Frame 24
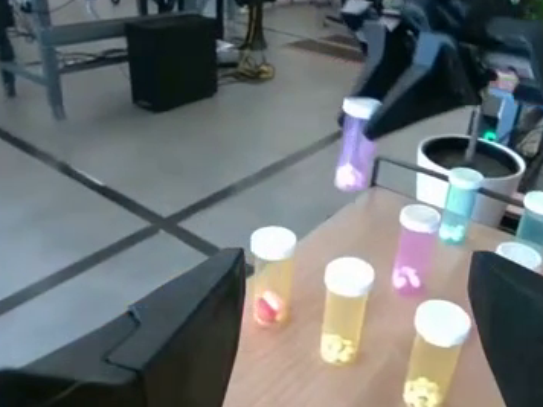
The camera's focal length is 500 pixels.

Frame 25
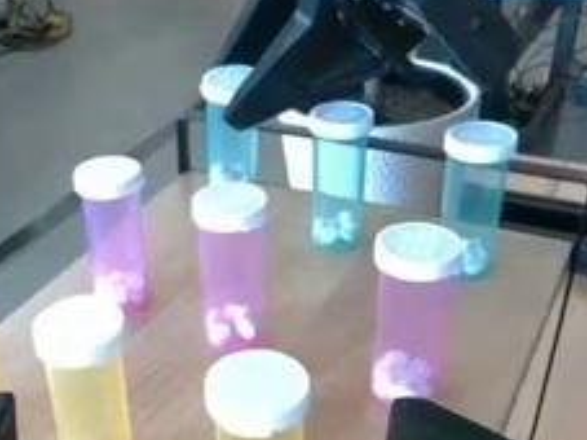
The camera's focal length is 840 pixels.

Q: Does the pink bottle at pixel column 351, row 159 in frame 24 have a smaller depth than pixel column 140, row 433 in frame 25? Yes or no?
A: No
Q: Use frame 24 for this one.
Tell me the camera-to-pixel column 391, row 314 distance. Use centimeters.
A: 33 cm
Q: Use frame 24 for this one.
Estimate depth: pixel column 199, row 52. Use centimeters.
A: 349 cm
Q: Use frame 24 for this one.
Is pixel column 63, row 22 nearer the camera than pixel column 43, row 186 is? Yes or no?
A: No
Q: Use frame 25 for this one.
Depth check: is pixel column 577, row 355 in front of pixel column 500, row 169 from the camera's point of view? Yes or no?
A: No
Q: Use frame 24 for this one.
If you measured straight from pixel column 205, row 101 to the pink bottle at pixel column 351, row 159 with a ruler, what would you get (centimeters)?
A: 343 cm
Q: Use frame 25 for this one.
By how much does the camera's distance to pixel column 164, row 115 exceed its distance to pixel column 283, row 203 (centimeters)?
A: 276 cm
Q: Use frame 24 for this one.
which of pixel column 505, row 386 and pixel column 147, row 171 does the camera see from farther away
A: Pixel column 147, row 171
